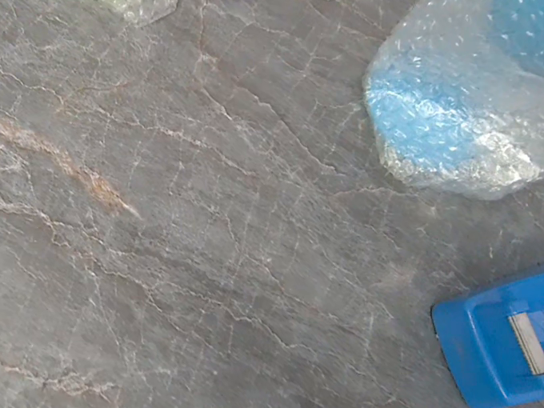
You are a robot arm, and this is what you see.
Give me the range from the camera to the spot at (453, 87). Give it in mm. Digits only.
305

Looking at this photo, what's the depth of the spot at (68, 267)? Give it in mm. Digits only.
253

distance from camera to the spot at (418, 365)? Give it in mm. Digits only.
309

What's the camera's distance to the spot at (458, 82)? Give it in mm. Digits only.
301

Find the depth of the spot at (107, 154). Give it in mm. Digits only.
281

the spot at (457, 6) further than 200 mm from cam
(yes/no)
yes

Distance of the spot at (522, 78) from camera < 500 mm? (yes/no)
yes

